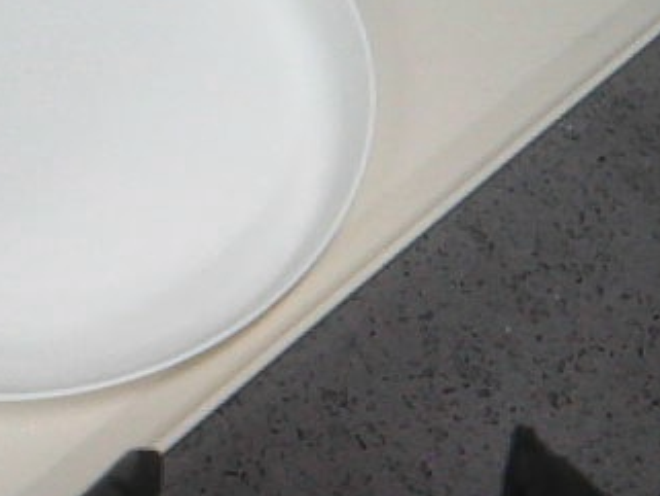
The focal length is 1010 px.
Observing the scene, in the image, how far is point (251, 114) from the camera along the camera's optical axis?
29.9 cm

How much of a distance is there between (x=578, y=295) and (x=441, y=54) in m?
0.088

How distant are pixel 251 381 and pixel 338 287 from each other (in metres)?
0.036

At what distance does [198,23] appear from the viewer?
0.311 metres

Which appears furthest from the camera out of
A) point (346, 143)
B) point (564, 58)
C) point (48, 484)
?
point (564, 58)

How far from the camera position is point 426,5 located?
1.065ft

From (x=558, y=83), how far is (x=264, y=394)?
13.7 cm

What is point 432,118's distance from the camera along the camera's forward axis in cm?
30.5

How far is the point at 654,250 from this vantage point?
0.292 meters

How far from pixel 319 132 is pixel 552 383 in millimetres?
98

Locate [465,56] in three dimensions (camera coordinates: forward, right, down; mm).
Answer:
(317, 42, -59)

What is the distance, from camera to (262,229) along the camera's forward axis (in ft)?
0.921

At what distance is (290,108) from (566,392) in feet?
0.375

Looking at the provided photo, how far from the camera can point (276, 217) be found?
28.3 cm

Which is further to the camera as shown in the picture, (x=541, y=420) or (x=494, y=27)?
(x=494, y=27)

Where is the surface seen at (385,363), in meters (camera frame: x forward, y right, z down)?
(0.268, 0.015, 0.031)

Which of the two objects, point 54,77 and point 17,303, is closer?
point 17,303

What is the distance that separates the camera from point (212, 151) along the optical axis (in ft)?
0.956

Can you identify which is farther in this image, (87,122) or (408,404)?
(87,122)

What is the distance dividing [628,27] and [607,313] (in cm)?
10.2

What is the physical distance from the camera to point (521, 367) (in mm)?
271

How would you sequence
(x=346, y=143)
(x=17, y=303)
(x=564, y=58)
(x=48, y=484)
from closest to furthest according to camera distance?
(x=48, y=484)
(x=17, y=303)
(x=346, y=143)
(x=564, y=58)

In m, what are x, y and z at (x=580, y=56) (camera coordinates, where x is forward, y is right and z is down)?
(0.321, 0.079, -0.060)
